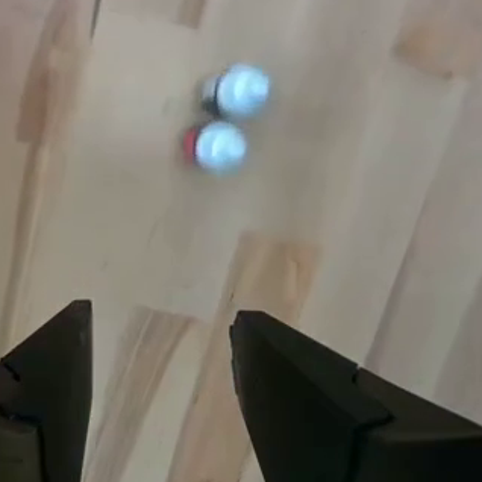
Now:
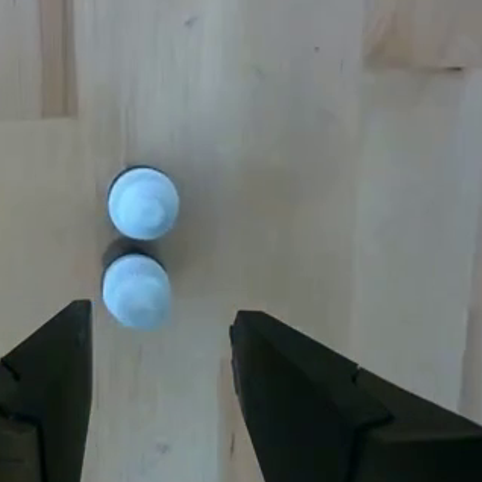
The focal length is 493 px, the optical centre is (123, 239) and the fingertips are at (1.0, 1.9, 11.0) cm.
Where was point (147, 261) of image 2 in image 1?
[234, 129]
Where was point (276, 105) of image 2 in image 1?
[329, 62]
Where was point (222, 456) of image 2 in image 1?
[222, 301]
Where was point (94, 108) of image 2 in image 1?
[213, 26]
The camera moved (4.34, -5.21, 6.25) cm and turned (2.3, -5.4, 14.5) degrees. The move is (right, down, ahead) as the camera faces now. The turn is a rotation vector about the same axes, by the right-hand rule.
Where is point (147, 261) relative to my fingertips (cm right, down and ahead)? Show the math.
Match in image 1: (234, 129)
Lens distortion: small
Corrected for the turn = (234, 129) rotated by (-2.3, 5.4, -14.5) degrees = (253, 117)
Shift in y = 117 - 261 = -144 px
Pixels from centre = 117 - 239 = -122 px
Depth = (focal length × move down - pixels from centre × move ahead) / shift = (493 × (-5.21) - (-122) × 6.25) / (-144) = (-2568.53 - (-762.5)) / (-144) = -1806.03 / (-144) = 12.5 cm
Right of the camera = (x - centre x) × depth / focal length = (147 - 123) × 12.5 / 493 = 0.6 cm
Down from the camera = (y - centre y) × depth / focal length = (261 - 239) × 12.5 / 493 = 0.6 cm
Offset = (right, down, depth) - fingertips = (0.6, 0.6, 12.5) - (1.0, 1.9, 11.0) = (-0.4, -1.3, 1.5) cm
Would closing now pinch that exact spot? no
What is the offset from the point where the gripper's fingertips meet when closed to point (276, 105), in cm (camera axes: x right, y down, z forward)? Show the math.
Match in image 1: (329, 62)
Lens distortion: small
Corrected for the turn = (329, 62) rotated by (-2.3, 5.4, -14.5) degrees = (331, 25)
Shift in y = 25 - 105 = -80 px
Pixels from centre = 25 - 239 = -214 px
Depth = (focal length × move down - pixels from centre × move ahead) / shift = (493 × (-5.21) - (-214) × 6.25) / (-80) = (-2568.53 - (-1337.5)) / (-80) = -1231.03 / (-80) = 15.4 cm
Right of the camera = (x - centre x) × depth / focal length = (276 - 123) × 15.4 / 493 = 4.8 cm
Down from the camera = (y - centre y) × depth / focal length = (105 - 239) × 15.4 / 493 = -4.2 cm
Offset = (right, down, depth) - fingertips = (4.8, -4.2, 15.4) - (1.0, 1.9, 11.0) = (3.8, -6.1, 4.4) cm
Would closing now pinch that exact spot? no
